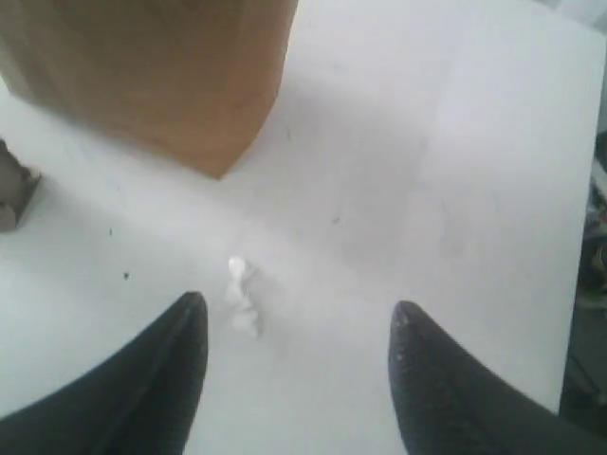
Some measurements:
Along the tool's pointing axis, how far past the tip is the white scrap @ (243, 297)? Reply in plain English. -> The white scrap @ (243, 297) lies ahead of the gripper tips, along the gripper axis, by 25.7 cm.
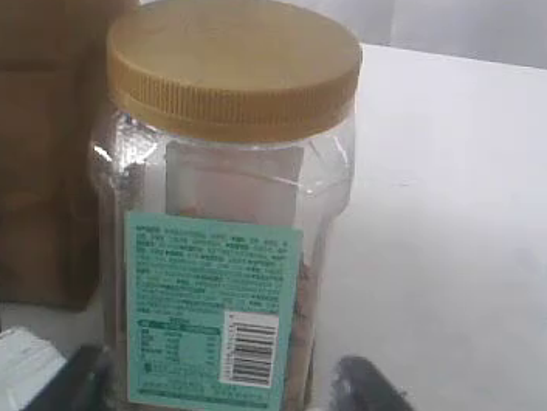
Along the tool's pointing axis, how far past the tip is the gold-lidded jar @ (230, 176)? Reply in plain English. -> The gold-lidded jar @ (230, 176) lies ahead of the gripper tips, along the gripper axis, by 14.2 cm.
